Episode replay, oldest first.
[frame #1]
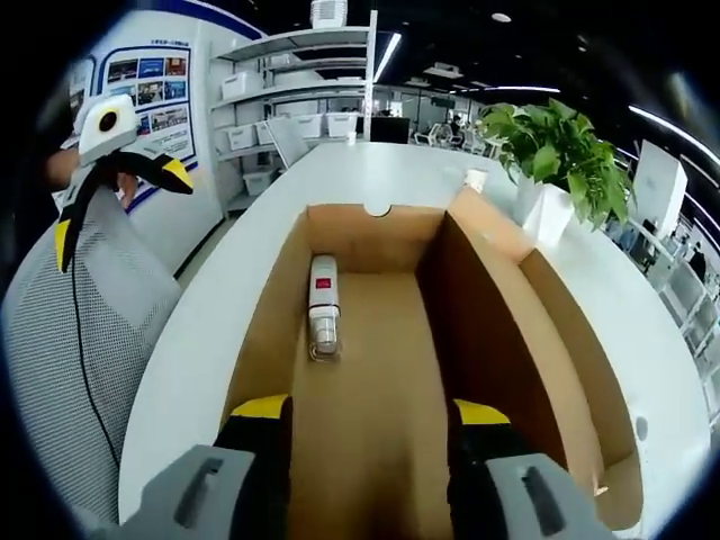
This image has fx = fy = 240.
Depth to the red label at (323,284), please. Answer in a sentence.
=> That's 22.8cm.
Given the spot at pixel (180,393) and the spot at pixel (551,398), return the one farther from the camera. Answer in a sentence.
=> That's the spot at pixel (180,393).
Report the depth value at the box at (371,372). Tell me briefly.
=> 19.4cm.
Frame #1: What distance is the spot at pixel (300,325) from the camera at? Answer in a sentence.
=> The depth is 21.8cm.
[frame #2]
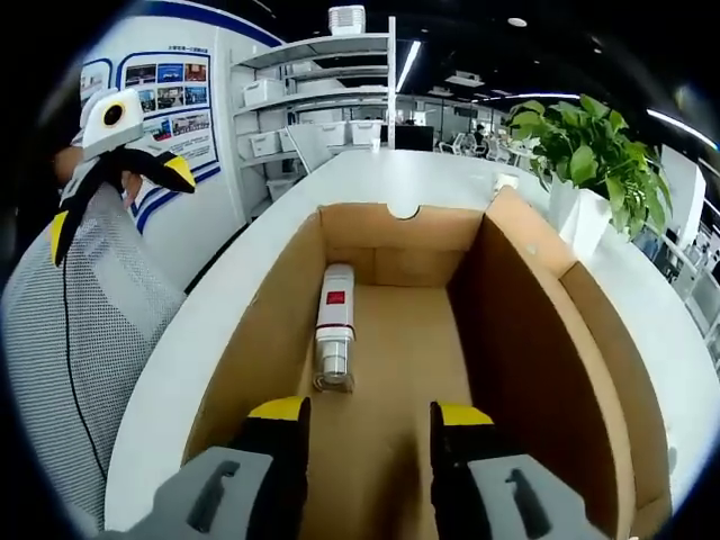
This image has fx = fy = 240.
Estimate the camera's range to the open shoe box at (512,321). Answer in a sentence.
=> It's roughly 13.7cm from the lens.
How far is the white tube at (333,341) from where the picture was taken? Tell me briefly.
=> Looks like 16.1cm.
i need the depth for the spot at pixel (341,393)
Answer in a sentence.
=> It's about 15.8cm away.
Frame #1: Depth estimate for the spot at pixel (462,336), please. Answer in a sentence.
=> I'd estimate 18.7cm.
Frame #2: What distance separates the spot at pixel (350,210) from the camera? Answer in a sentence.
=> The camera is 19.9cm from the spot at pixel (350,210).
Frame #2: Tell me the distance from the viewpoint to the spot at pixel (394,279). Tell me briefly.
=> Maybe 24.2cm.
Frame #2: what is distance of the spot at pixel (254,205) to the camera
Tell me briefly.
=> About 219.3cm from the camera.
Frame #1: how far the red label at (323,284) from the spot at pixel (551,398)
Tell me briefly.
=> Approximately 20.8cm.
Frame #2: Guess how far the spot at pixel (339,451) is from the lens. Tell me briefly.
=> 12.5cm or so.
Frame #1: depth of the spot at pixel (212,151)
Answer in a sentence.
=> I'd say 154.8cm.
